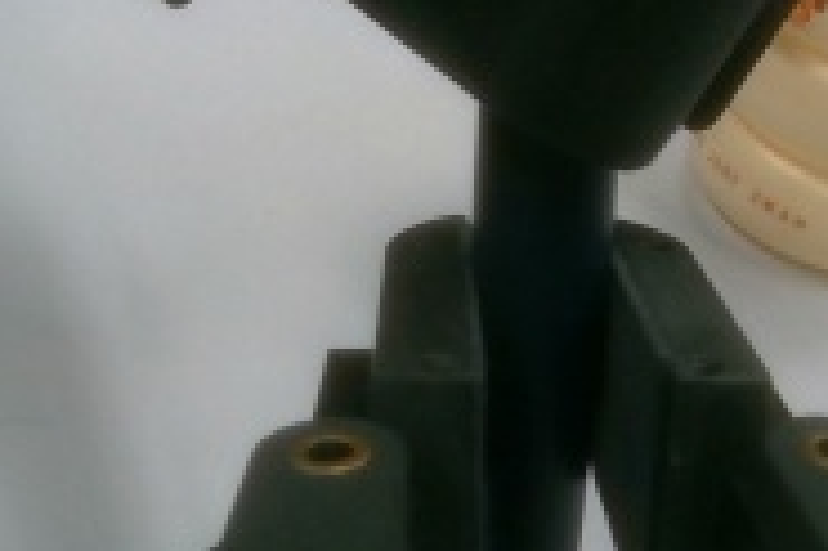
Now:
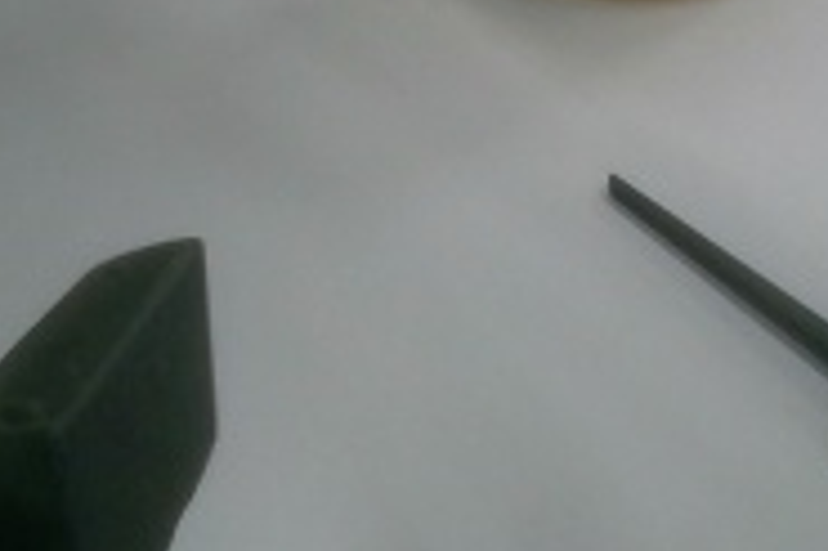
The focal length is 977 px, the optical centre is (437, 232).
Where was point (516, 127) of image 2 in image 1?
hidden
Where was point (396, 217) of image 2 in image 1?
hidden
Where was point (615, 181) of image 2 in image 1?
hidden
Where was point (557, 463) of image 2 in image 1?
out of view
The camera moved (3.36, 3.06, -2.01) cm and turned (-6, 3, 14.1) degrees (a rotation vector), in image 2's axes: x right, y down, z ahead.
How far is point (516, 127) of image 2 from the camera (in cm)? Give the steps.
Match in image 1: hidden, so can't triangulate
Estimated depth: about 27.2 cm
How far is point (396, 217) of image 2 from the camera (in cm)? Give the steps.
Match in image 1: hidden, so can't triangulate
Estimated depth: about 25.3 cm
